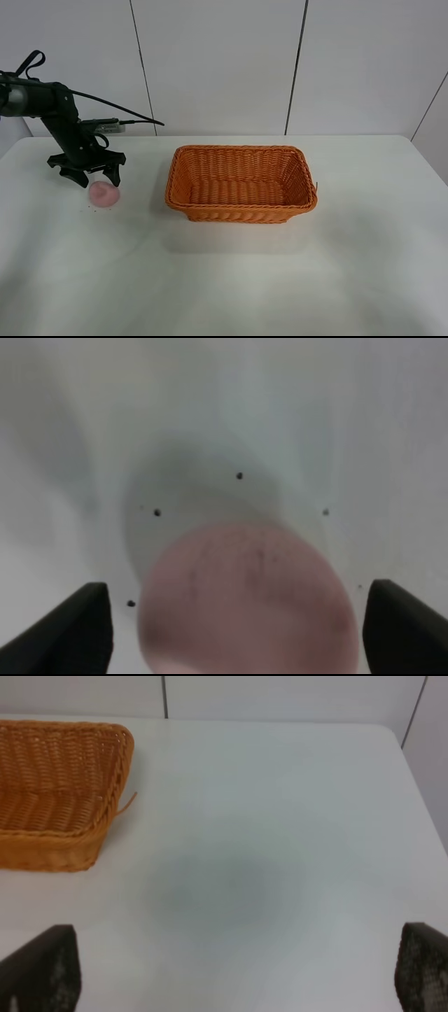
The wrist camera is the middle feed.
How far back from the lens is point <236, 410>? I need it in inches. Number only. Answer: 4.9
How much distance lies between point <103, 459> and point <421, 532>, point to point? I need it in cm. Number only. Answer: 12.9
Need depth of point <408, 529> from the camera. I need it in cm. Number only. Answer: 14.2
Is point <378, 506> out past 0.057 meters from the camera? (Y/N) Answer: Y
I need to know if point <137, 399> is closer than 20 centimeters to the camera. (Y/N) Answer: Y
